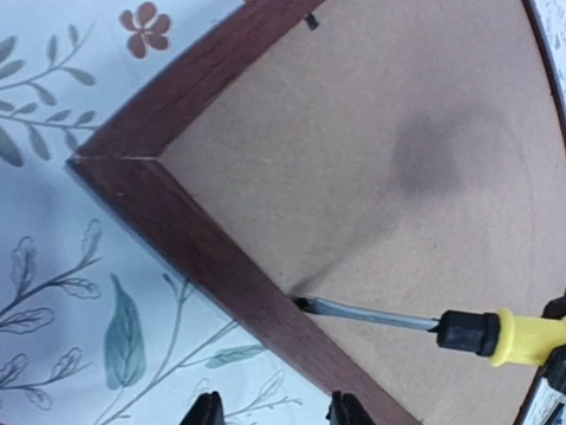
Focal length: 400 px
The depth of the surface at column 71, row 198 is 3.8 in.
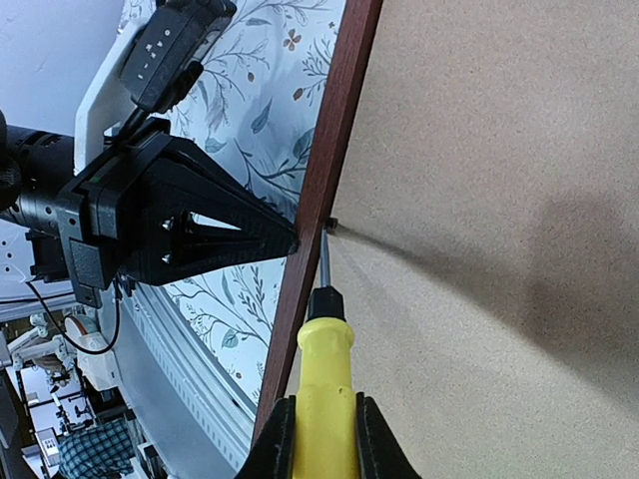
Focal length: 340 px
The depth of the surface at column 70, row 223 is 4.3 in.
